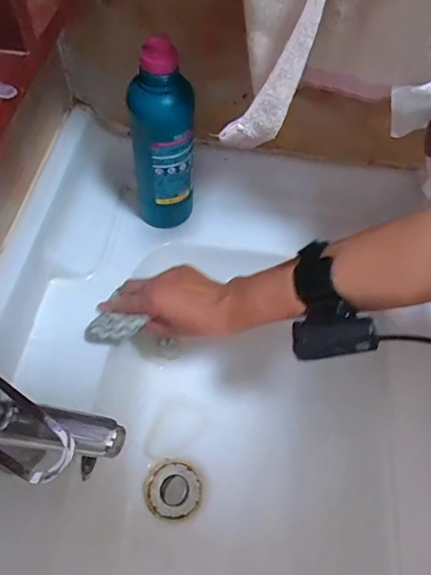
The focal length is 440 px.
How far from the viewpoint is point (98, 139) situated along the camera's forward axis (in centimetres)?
58.2

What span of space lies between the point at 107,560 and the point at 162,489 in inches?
3.58

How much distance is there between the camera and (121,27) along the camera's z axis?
0.486 meters

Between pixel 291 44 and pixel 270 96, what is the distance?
0.036 metres

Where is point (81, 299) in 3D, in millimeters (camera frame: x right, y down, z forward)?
(-159, 15, 528)

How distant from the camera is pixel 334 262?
0.383 m

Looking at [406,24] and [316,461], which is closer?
[406,24]

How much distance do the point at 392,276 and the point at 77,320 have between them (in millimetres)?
353

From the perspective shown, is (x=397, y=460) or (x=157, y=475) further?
(x=157, y=475)

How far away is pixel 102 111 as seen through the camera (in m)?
0.575

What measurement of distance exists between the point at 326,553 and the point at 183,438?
210 mm

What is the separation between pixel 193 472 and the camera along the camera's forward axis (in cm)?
54.3

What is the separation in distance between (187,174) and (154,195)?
0.148 feet

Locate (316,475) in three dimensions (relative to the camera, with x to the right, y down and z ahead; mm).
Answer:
(125, 233, 551)

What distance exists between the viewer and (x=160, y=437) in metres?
0.549

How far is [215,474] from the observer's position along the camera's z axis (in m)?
0.547

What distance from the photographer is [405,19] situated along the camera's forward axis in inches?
11.88

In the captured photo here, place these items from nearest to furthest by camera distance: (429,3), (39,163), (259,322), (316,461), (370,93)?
1. (429,3)
2. (370,93)
3. (259,322)
4. (39,163)
5. (316,461)

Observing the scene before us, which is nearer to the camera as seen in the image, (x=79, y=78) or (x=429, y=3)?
(x=429, y=3)

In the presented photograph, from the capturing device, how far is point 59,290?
513 mm

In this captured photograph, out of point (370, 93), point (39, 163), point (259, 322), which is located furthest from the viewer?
point (39, 163)

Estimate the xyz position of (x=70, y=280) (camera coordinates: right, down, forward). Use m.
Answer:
(-0.170, -0.008, 0.519)

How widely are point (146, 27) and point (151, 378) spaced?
15.90 inches
